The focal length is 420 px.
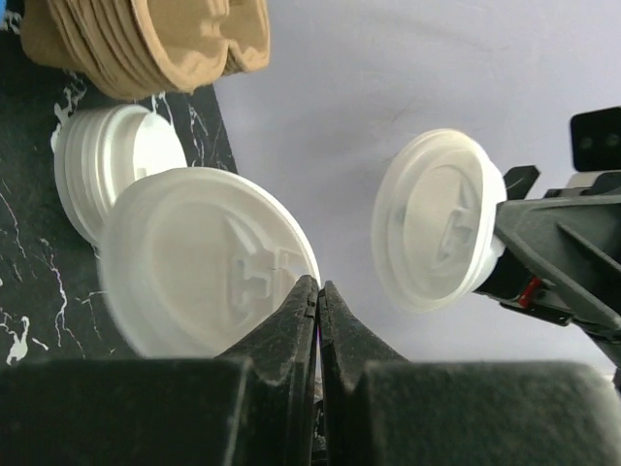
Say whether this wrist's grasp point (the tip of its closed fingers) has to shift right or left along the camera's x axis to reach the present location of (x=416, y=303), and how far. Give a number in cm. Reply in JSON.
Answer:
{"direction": "right", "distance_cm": 5.1}

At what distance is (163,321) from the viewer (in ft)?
0.492

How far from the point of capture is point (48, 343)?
0.218m

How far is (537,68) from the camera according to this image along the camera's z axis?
1.451ft

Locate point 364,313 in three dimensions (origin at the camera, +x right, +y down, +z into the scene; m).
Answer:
(0.088, 0.130, 0.676)

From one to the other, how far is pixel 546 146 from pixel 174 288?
0.487 metres

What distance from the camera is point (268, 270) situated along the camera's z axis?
0.145 m

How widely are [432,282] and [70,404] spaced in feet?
0.621

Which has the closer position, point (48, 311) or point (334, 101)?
point (48, 311)

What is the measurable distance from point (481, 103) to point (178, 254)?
1.410ft

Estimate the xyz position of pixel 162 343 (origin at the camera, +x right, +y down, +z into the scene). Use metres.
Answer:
(-0.053, 0.039, 0.150)

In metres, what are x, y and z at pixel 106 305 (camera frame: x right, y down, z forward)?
(-0.127, 0.045, 0.263)

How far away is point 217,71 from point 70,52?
0.278ft

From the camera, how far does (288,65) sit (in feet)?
1.546

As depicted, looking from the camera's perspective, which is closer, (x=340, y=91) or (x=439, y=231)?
(x=439, y=231)

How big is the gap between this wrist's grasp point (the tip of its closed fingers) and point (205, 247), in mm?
41

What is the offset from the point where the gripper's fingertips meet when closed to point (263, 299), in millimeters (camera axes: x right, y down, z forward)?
(-19, 4, -3)

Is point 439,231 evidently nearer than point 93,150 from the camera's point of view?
Yes

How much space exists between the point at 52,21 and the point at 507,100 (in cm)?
43.6

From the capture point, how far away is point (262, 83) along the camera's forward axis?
1.585 feet

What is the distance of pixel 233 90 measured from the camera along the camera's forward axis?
1.582 ft

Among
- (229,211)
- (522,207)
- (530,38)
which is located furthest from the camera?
(530,38)

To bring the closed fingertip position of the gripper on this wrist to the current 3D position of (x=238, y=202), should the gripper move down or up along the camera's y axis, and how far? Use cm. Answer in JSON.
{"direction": "up", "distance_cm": 3.0}

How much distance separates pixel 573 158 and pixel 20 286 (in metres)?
0.351

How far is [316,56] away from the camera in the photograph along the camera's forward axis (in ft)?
1.521

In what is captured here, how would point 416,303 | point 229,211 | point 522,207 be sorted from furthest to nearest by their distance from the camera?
point 416,303
point 522,207
point 229,211

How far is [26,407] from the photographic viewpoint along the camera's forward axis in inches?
1.25
